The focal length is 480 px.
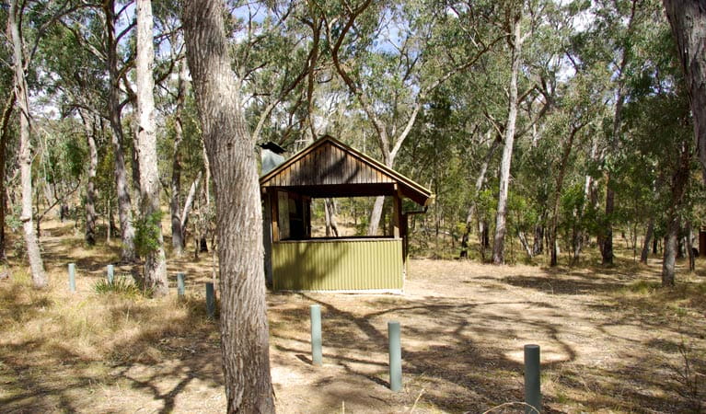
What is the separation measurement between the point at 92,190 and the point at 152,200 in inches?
691

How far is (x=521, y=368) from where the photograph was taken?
20.9ft

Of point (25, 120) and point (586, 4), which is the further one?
point (586, 4)

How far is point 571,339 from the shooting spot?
789 centimetres

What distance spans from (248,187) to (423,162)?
25608 mm

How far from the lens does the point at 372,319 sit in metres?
9.71

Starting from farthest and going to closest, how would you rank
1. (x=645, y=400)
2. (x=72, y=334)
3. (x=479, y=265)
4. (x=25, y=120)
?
(x=479, y=265) → (x=25, y=120) → (x=72, y=334) → (x=645, y=400)

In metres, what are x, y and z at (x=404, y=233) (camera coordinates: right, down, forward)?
(1.75, 0.89, 16.39)

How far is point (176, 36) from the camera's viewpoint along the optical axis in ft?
71.5

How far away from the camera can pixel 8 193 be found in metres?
14.7

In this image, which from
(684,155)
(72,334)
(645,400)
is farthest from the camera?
(684,155)

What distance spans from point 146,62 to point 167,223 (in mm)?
33359

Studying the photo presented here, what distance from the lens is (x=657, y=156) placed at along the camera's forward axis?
45.8ft

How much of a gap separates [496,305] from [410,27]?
1453 cm

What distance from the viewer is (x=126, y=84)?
762 inches

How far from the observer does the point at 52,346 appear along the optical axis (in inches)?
276

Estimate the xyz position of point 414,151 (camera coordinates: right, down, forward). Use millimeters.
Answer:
(3480, -3143, 27266)

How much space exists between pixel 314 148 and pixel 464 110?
1598cm

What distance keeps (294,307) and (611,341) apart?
20.4 ft

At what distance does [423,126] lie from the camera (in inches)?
1045

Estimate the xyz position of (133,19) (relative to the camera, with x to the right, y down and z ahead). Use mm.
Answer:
(-7984, -6827, 17609)

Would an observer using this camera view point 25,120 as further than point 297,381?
Yes

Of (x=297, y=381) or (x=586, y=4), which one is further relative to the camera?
(x=586, y=4)
